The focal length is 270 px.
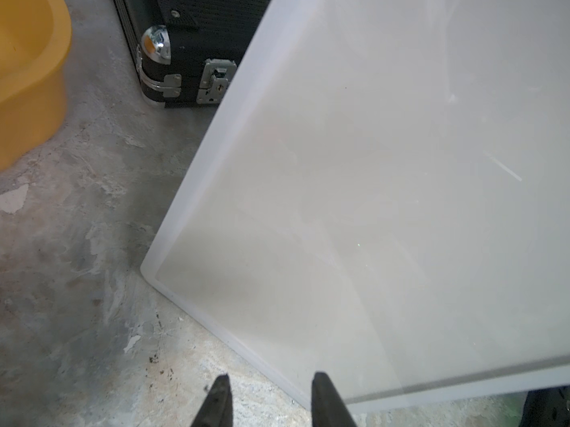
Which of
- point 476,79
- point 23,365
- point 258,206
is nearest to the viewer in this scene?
point 476,79

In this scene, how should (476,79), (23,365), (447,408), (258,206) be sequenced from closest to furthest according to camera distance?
(476,79) < (258,206) < (23,365) < (447,408)

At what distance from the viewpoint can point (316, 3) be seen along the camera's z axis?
0.077m

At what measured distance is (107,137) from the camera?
0.670ft

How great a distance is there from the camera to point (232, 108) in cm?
9.9

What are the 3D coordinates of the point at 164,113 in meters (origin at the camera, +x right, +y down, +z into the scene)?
(-0.105, -0.081, 0.234)

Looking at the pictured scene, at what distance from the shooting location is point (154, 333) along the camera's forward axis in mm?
171

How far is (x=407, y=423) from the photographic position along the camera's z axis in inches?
9.28

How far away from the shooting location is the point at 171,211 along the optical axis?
0.138m

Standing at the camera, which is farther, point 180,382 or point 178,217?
point 180,382

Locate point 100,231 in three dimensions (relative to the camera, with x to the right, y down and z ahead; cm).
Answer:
(-12.7, 1.2, 17.9)

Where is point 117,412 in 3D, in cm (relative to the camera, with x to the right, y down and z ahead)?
(-9.9, 11.0, 14.8)

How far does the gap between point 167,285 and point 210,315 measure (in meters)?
0.034

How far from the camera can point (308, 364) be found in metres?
0.161

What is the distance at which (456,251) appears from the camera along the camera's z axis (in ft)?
0.319

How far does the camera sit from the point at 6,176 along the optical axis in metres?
0.165

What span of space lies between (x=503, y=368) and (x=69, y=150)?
27.4 centimetres

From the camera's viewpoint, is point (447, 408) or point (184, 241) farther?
point (447, 408)

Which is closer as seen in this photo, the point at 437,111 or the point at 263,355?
the point at 437,111

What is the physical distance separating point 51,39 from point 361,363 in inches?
8.88

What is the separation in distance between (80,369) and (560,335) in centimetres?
22.6

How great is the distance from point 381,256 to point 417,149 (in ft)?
0.134
